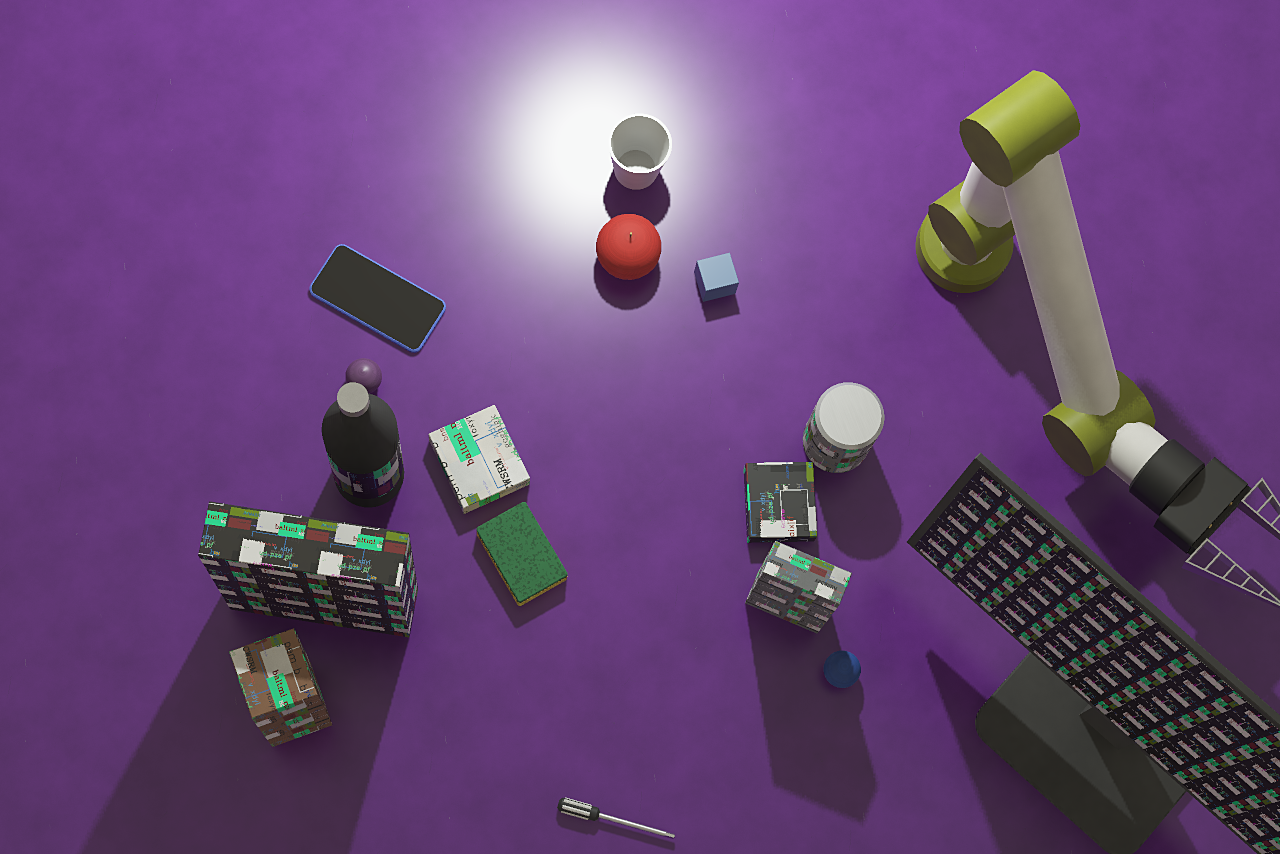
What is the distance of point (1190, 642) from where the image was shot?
2023 mm

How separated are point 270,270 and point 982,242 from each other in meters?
0.78

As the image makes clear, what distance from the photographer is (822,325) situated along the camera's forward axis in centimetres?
255.8

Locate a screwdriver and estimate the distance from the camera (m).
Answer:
(595,814), 2.386 m

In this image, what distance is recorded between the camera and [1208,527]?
93.88 inches

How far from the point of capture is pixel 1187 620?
249.5cm

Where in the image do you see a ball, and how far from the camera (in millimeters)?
[842, 669], 2417 millimeters

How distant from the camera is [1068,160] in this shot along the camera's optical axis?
262.9cm

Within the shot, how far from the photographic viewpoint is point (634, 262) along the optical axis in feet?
8.21

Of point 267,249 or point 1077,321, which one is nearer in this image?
point 1077,321

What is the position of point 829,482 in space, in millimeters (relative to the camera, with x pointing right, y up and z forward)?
(208, -61, 2511)

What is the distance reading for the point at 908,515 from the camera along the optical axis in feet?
8.22

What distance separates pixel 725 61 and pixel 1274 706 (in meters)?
0.95

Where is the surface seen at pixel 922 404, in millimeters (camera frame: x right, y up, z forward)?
(314, 25, 2541)

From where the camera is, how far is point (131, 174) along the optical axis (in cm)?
255.5

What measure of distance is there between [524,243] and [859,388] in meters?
0.42

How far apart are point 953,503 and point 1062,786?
41.7cm

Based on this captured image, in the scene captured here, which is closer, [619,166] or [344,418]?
[344,418]

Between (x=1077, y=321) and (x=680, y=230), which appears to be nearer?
(x=1077, y=321)
